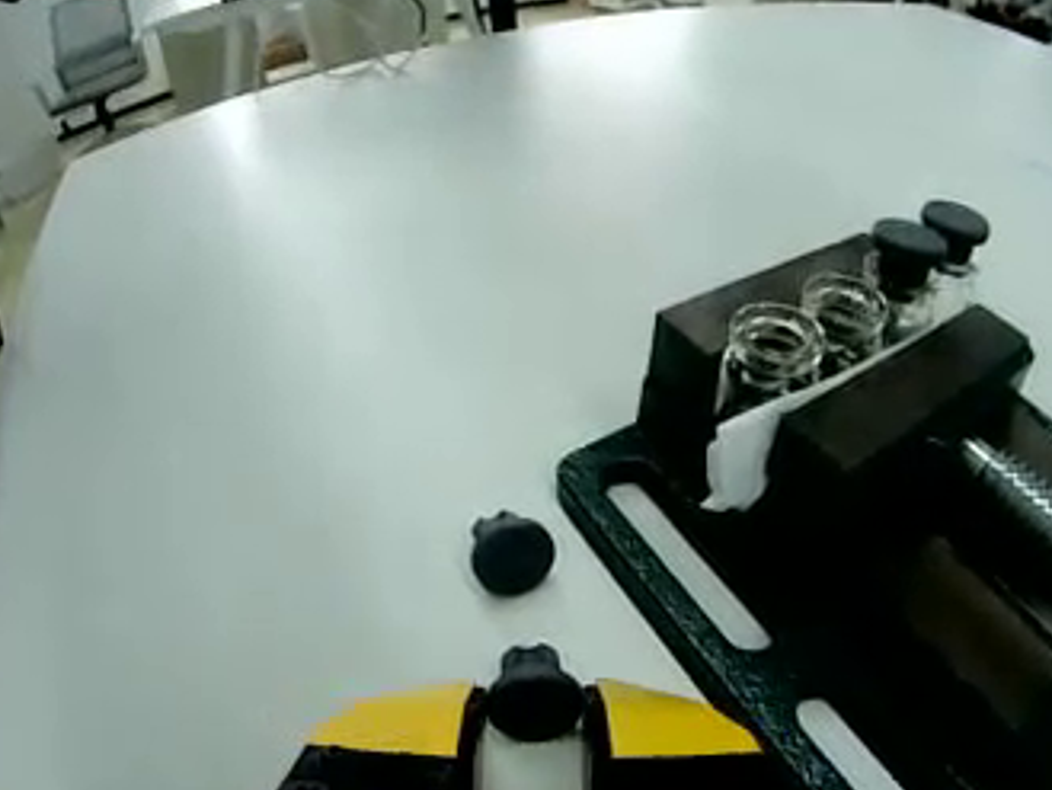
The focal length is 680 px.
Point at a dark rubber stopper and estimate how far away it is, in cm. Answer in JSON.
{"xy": [516, 551], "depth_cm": 14.4}
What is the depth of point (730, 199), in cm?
29.2
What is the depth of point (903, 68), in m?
0.487
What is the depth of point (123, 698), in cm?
12.8
